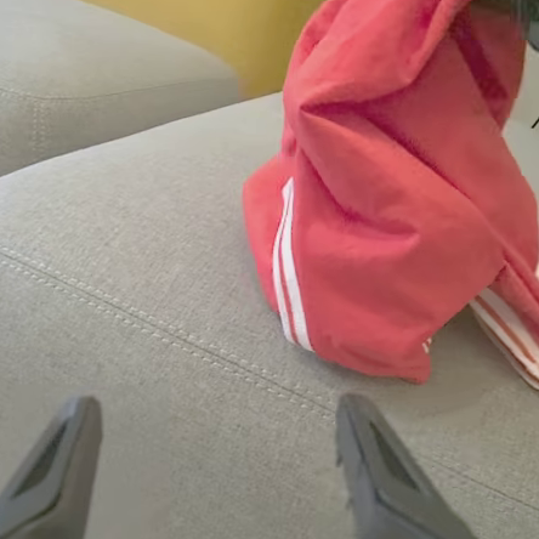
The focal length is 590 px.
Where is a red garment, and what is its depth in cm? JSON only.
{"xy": [391, 200], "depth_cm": 26.7}
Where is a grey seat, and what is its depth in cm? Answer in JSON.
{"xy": [78, 285], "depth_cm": 35.7}
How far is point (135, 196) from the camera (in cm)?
41.5
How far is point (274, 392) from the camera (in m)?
0.32
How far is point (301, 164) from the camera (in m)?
0.29
